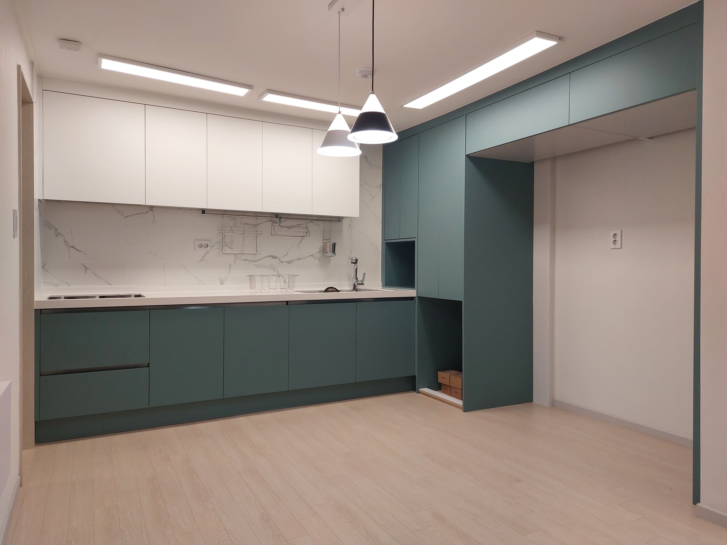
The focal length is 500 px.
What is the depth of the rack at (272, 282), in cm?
400.1
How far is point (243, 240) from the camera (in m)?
4.025
